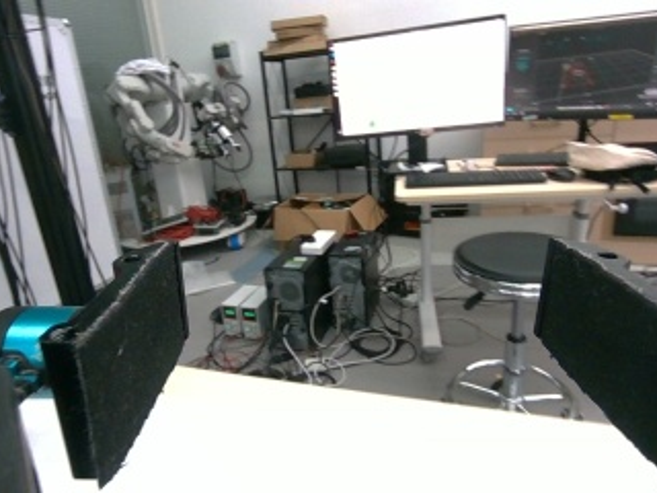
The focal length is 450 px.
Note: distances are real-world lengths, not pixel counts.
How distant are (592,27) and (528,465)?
1.588 metres

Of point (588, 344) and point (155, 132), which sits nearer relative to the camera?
point (588, 344)

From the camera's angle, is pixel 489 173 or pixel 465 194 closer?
pixel 465 194

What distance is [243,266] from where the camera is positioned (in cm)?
276.8

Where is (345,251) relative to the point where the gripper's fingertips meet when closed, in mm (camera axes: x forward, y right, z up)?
(1741, 65, -15)

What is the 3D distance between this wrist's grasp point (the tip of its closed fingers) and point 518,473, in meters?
0.384

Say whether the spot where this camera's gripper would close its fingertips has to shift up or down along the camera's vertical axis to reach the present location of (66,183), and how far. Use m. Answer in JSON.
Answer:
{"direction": "up", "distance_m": 0.200}

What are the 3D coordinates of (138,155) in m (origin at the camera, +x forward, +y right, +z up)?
(3.086, -1.335, 0.642)

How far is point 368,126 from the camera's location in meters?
1.708

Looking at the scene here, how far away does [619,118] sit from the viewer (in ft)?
5.064

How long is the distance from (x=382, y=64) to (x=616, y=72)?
0.777 meters

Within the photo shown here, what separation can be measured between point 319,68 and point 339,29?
1.168 feet

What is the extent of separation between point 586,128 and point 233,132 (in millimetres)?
2220

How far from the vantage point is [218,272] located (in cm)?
270.0

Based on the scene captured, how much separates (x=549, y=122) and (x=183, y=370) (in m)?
2.252

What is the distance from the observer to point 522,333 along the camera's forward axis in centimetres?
116.8

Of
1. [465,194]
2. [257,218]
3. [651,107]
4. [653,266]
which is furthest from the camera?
[257,218]

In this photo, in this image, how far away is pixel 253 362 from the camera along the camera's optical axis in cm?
174.4

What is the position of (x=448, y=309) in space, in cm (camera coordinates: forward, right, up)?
(205.0, 54.4, -28.5)

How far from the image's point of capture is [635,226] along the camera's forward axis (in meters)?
2.307

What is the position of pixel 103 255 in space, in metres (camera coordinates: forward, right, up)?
(2.331, -1.197, -0.049)

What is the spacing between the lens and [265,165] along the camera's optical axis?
3.509 metres

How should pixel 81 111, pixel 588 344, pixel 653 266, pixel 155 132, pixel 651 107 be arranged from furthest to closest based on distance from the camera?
pixel 155 132 > pixel 653 266 > pixel 81 111 > pixel 651 107 > pixel 588 344

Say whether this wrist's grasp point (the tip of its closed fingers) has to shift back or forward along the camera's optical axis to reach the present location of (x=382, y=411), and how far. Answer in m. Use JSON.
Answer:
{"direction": "forward", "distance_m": 0.376}

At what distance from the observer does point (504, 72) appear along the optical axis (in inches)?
61.80

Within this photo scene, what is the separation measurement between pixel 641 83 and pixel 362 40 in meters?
0.939
